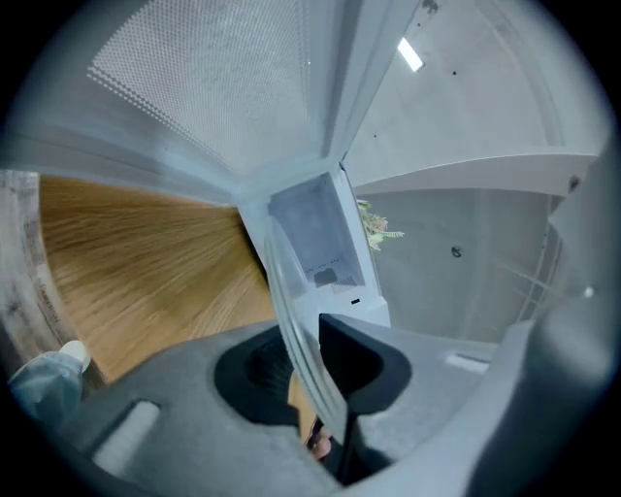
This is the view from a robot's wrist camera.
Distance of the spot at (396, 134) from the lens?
240.4 cm
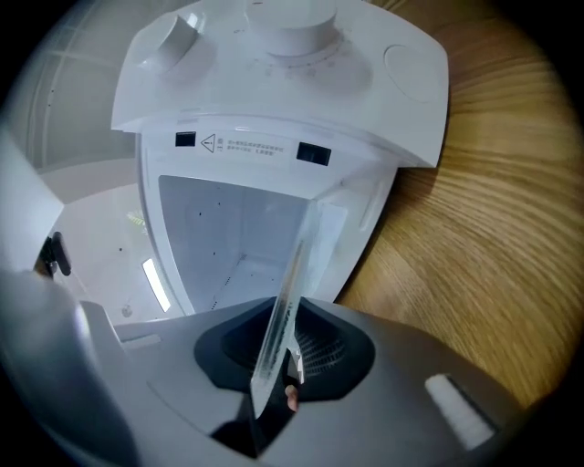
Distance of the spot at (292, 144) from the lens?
8.2 cm
